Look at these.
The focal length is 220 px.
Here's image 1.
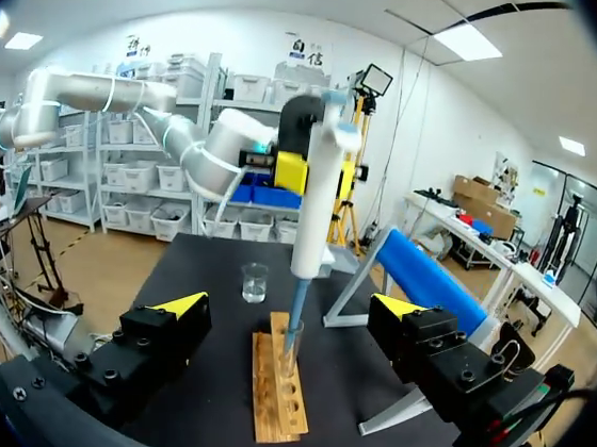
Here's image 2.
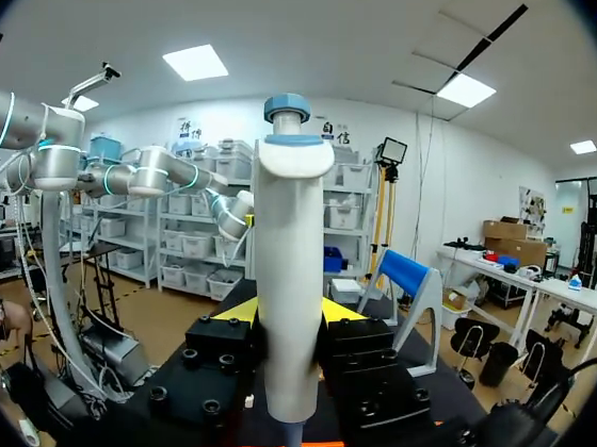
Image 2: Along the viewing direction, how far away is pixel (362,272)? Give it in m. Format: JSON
{"value_m": 2.2}
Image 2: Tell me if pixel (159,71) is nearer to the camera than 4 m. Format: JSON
{"value": true}
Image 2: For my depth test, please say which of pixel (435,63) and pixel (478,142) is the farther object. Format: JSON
{"value": "pixel (478,142)"}
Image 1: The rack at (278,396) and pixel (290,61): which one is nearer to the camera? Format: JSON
{"value": "rack at (278,396)"}
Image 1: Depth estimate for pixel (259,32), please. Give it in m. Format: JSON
{"value_m": 1.7}
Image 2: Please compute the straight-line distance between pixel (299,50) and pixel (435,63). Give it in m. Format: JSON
{"value_m": 1.4}
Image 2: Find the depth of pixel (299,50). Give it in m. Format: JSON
{"value_m": 1.7}
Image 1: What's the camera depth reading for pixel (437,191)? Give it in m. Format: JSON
{"value_m": 2.1}
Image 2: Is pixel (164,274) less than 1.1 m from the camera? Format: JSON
{"value": false}
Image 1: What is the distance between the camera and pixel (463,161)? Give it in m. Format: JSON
{"value_m": 2.7}
